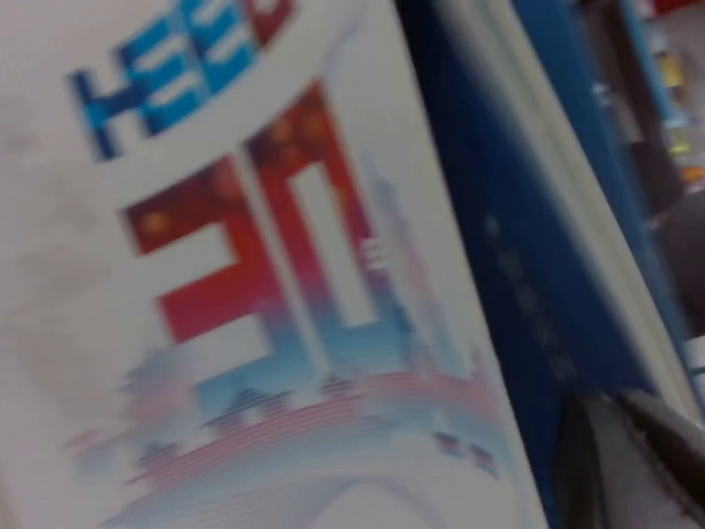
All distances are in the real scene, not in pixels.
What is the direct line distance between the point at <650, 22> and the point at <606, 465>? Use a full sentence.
In the real scene, the point at <650, 22> and the point at <606, 465> are separated by 174 centimetres, point to point.
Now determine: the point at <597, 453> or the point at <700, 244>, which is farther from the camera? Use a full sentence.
Comparing the point at <597, 453> with the point at <700, 244>, the object at greater depth is the point at <700, 244>.
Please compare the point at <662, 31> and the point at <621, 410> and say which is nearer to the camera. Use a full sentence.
In this photo, of the point at <662, 31> and the point at <621, 410>, the one closer to the camera is the point at <621, 410>.
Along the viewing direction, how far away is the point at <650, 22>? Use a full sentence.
The camera's distance to the point at <650, 22> comes out to 157 centimetres.
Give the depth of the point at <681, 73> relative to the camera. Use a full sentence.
The camera is separated from the point at <681, 73> by 159 centimetres.
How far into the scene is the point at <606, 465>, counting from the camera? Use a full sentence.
The camera is separated from the point at <606, 465> by 9 centimetres.
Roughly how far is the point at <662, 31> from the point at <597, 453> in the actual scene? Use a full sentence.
As the crow flies, the point at <662, 31> to the point at <597, 453> is 174 centimetres.
